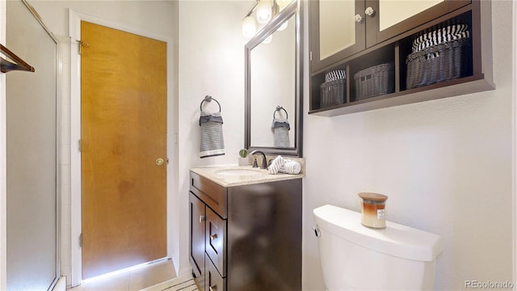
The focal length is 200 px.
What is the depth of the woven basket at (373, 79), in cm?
83.7
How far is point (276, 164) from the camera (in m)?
1.343
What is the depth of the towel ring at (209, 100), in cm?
175.3
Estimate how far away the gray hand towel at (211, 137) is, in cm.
166.5
